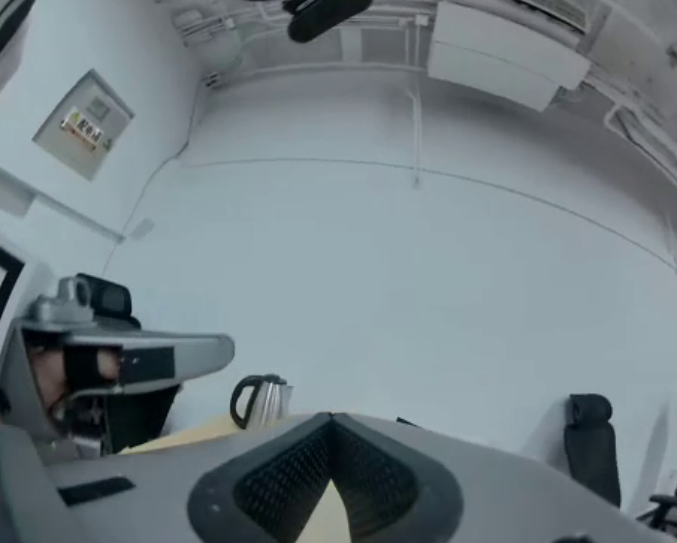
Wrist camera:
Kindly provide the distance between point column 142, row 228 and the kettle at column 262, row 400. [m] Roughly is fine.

roughly 1.54 meters

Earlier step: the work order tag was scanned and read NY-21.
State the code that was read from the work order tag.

The work order tag read NY-21.

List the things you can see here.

A gripper, a kettle, black chairs, a white wall, a panel with a label on the wall, and pipes along the ceiling.

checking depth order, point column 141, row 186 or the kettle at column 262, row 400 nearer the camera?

The kettle at column 262, row 400 sits closer.

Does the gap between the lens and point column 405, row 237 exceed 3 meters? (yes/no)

no

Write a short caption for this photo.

A gripper's view of a white-walled room with a kettle near the jaws.

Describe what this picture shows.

A wide-angle camera looks past a grey gripper with dark textured jaws toward a large white wall, with pipes along the ceiling, a metal kettle with a black handle and a black chair at the right.

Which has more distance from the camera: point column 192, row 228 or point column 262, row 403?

Farther: point column 192, row 228

